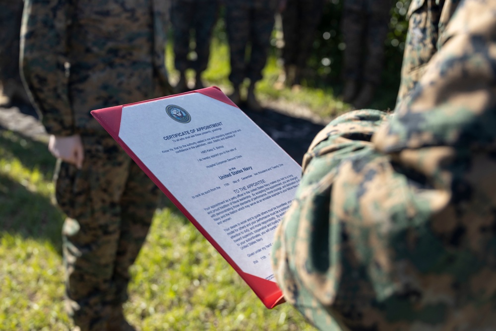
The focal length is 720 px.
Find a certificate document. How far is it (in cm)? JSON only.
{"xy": [213, 173], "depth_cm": 81.9}
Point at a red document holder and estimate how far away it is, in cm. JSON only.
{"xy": [113, 130], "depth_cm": 80.7}
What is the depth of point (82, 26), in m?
1.165
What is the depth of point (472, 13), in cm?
66.8
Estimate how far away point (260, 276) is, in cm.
78.4
